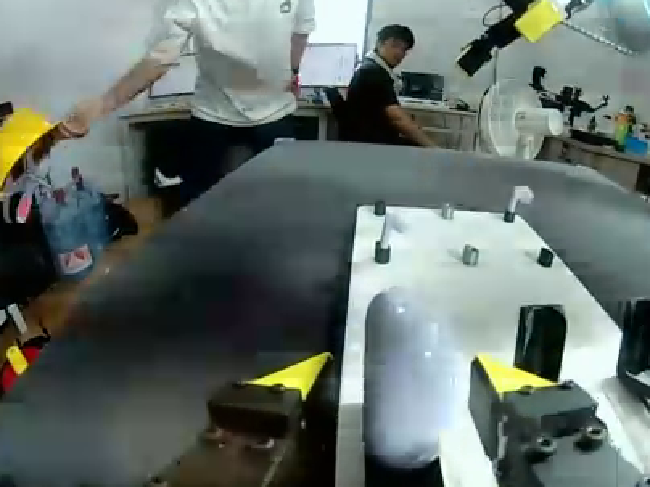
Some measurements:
Q1. Which is farther away in this picture, the point at x=559, y=44 or the point at x=530, y=122?
a) the point at x=559, y=44
b) the point at x=530, y=122
A1. a

Q2. Which sits further from the lens, the point at x=317, y=37 or the point at x=539, y=155?
a) the point at x=539, y=155
b) the point at x=317, y=37
A2. b

Q3. Find the distance between the point at x=522, y=140 and the camera.
a) 1.00 meters
b) 1.81 meters
A3. a

Q4. Give me the depth of the point at x=568, y=2.
a) 0.25 meters
b) 0.17 meters
c) 0.12 meters
A4. b

Q5. What's the z-distance of the point at x=567, y=102 from the camera?
a) 0.38 meters
b) 0.71 meters
c) 1.35 meters
d) 0.20 meters
A5. c

